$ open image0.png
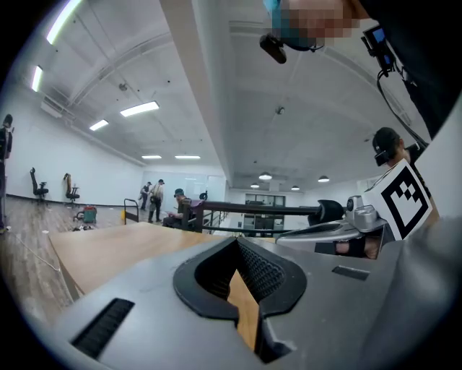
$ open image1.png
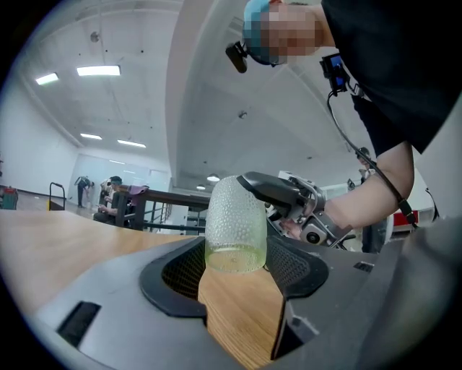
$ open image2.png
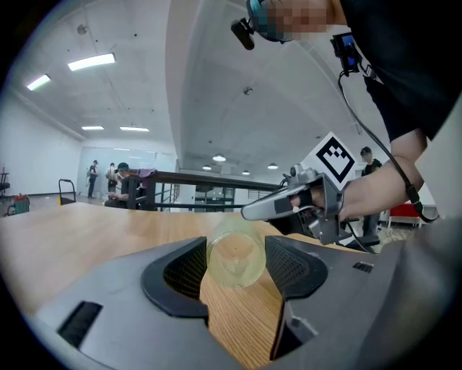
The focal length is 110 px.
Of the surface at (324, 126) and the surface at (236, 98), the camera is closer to the surface at (236, 98).
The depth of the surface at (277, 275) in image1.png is 7 cm.
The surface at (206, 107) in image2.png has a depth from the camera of 293 cm.
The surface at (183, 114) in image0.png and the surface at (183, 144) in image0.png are 192 cm apart.
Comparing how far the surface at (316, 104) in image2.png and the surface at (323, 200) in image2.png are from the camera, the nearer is the surface at (323, 200) in image2.png.
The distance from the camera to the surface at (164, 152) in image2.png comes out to 460 cm.
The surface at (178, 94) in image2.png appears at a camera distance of 121 cm.
